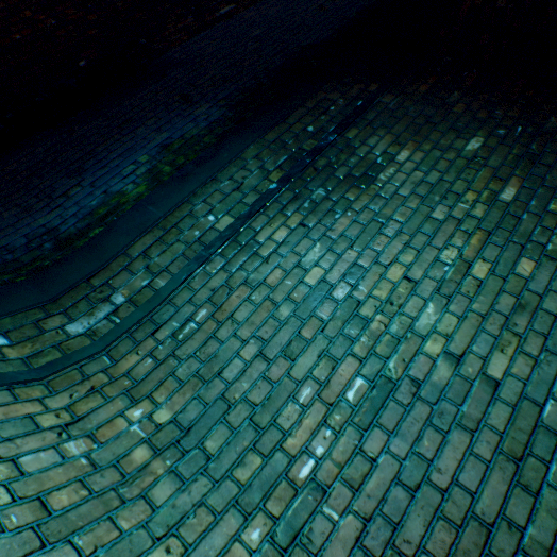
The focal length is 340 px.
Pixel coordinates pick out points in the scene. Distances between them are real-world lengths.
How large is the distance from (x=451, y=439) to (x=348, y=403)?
460mm

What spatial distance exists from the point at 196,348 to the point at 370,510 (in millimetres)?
1106

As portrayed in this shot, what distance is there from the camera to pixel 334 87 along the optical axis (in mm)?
3114

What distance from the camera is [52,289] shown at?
83.8 inches

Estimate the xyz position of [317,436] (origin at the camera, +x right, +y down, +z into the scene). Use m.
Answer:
(0.18, 0.72, 1.53)

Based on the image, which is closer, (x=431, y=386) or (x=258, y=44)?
(x=431, y=386)

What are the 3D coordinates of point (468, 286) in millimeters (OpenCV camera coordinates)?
(1048, 45, 1838)

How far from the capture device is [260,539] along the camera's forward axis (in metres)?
1.28

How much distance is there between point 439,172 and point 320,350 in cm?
155

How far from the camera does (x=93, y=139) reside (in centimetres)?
309

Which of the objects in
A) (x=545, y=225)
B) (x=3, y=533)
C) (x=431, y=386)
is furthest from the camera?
(x=545, y=225)

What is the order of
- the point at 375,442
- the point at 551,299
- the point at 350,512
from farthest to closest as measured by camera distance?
the point at 551,299 → the point at 375,442 → the point at 350,512

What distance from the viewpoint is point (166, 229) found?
2.38 metres

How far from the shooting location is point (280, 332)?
1.84 m

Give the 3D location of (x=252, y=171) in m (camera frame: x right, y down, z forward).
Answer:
(-0.19, -0.81, 2.60)

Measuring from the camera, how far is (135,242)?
7.69ft

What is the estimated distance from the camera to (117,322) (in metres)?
1.98

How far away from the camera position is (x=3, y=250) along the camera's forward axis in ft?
7.84

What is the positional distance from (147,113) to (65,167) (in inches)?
34.9

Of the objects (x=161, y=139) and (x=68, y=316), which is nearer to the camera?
(x=68, y=316)

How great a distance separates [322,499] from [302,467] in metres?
0.14

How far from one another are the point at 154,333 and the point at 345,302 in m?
1.08
